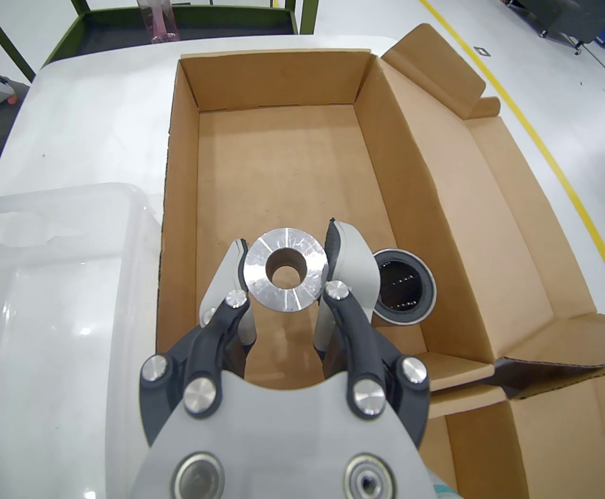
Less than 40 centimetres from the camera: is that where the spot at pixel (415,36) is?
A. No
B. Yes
B.
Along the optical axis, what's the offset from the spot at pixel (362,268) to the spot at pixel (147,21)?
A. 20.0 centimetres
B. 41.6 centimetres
B.
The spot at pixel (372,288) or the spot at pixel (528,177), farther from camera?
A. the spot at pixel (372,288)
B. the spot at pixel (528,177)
B.
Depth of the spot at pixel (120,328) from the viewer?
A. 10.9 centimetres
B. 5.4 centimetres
A.
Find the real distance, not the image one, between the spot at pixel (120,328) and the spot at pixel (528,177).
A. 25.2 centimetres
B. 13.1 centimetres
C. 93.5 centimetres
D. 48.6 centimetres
D.
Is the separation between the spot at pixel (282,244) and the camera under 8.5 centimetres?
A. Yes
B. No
B.
